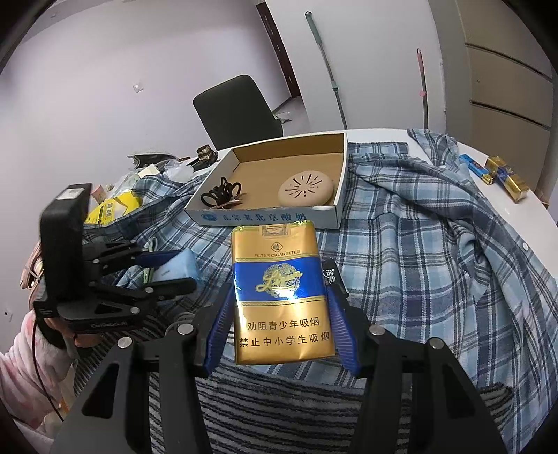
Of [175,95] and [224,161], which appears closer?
[224,161]

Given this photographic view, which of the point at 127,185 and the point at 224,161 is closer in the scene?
the point at 224,161

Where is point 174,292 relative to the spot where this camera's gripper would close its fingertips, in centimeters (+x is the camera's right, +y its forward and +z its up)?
(-9.7, 4.7, -1.8)

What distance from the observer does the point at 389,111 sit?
1.052 meters

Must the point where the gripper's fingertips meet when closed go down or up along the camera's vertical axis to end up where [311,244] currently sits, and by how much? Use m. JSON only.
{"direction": "up", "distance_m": 0.030}

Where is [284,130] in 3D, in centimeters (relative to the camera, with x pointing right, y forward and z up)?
(8.8, 259.7, 135.3)

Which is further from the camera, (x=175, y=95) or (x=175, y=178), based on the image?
(x=175, y=95)

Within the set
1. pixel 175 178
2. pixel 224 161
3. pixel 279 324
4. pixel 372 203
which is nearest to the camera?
pixel 279 324

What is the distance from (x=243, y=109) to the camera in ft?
3.307

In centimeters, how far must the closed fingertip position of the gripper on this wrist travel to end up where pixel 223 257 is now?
16.8

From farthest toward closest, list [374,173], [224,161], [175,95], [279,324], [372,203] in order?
1. [175,95]
2. [224,161]
3. [374,173]
4. [372,203]
5. [279,324]

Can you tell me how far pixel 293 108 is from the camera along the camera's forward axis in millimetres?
3186

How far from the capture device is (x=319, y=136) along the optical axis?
13.57 inches

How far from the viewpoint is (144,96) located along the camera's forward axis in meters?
1.354

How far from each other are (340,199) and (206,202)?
23.2 cm

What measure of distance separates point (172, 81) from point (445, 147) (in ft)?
7.574

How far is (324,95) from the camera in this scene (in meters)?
1.161

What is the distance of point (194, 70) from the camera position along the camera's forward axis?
1.731 metres

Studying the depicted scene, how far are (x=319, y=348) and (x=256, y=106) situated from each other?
1.204 meters

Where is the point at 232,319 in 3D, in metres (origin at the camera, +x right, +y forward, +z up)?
(-0.024, 0.105, -0.045)

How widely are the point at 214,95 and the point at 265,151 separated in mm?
807

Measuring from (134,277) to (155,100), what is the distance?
6.485 feet

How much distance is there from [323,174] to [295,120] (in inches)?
113.32

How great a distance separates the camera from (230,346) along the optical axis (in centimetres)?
19.1

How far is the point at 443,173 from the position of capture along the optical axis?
20.3 centimetres

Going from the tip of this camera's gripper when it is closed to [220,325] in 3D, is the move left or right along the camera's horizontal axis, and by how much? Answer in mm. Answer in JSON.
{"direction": "left", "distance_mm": 26}

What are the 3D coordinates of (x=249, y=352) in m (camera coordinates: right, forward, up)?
(-0.014, 0.095, -0.060)
